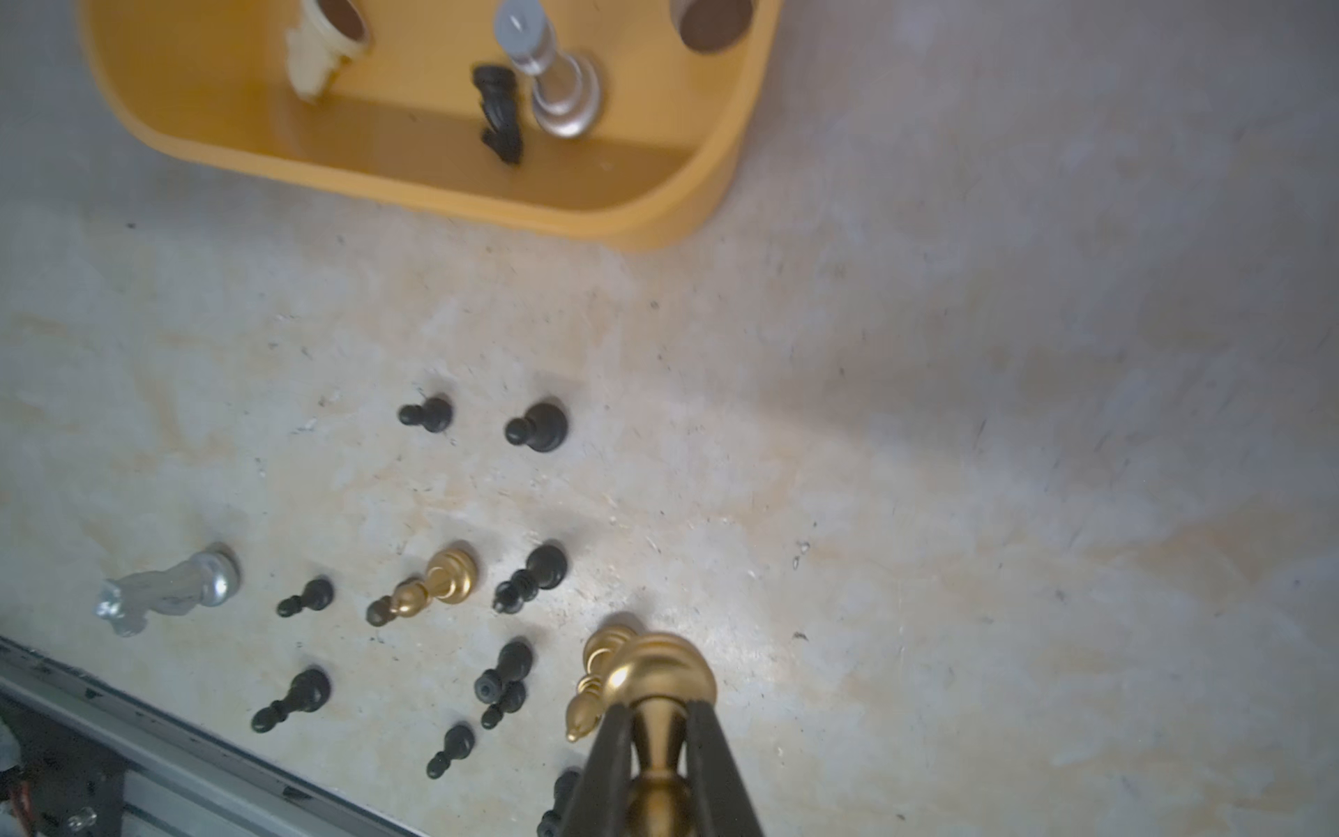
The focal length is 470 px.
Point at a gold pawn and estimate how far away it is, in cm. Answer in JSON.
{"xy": [597, 643], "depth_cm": 20.9}
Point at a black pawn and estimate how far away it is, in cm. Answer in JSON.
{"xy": [541, 428], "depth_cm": 20.0}
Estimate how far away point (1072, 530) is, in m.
0.177
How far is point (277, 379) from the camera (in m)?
0.245
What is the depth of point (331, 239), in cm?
23.0
